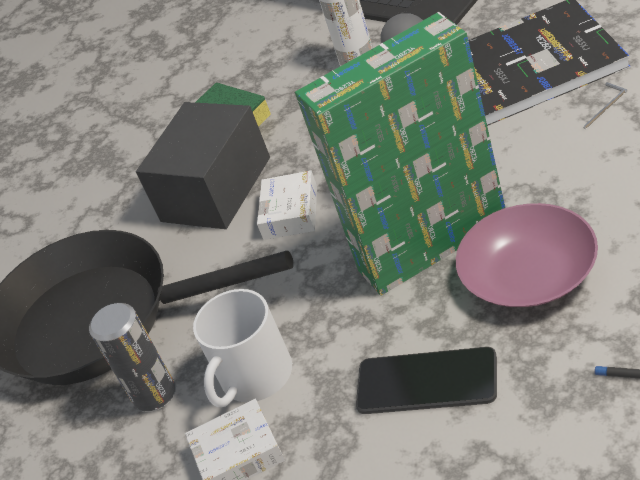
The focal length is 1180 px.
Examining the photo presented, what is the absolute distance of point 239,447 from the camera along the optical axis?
1.233 m

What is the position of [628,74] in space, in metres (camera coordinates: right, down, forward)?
(0.400, -0.214, 1.534)

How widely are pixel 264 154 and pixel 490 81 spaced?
317mm

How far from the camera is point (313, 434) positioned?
125.6cm

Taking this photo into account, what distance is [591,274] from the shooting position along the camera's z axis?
1.310 metres

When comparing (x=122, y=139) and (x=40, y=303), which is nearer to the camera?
(x=40, y=303)

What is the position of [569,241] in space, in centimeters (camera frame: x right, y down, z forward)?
(28.2, 0.2, 133.8)

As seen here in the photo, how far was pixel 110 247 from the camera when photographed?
60.03 inches

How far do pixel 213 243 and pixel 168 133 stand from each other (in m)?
0.161

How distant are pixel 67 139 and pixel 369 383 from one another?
727mm

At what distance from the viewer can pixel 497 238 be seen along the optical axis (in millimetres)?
1370

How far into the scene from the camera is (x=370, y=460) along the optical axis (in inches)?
47.75

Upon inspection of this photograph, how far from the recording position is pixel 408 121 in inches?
49.17

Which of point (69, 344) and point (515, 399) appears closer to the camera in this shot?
point (515, 399)

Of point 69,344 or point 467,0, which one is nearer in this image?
point 69,344

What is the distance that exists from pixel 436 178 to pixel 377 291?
0.509 ft

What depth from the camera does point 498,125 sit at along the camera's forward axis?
153.1 centimetres
